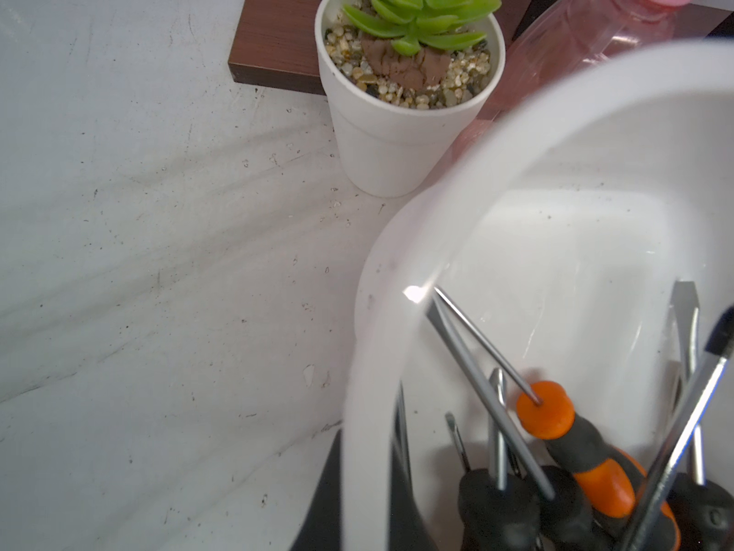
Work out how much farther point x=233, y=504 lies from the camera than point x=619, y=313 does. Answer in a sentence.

Depth difference is 4.2cm.

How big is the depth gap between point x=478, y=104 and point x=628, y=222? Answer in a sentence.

Depth difference is 2.8cm.

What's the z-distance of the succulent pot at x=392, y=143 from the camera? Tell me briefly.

Around 15.8cm.

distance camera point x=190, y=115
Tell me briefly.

Approximately 23.2cm.

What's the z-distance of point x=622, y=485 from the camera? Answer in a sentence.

The camera is 11.2cm from point x=622, y=485.

